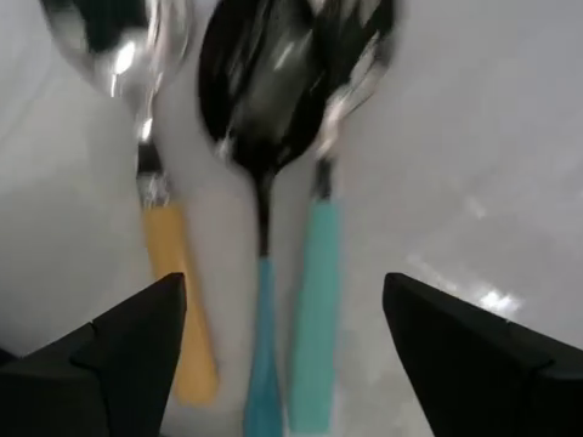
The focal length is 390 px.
Question: If the left half of the photo were blacked out, could you still see the spoon at x=122, y=37?
Answer: no

Question: For an observer opposite the camera and looking at it, does the spoon at x=122, y=37 appear to the left of the teal handle at x=316, y=321?
Answer: no

Question: If you slide a sheet of paper down over the printed photo from its top edge, which of the teal handle at x=316, y=321 or the spoon at x=122, y=37 gets hidden first?
Answer: the spoon

Question: If this photo were flipped upside down, would the teal handle at x=316, y=321 appear above the spoon at x=122, y=37?
Answer: yes

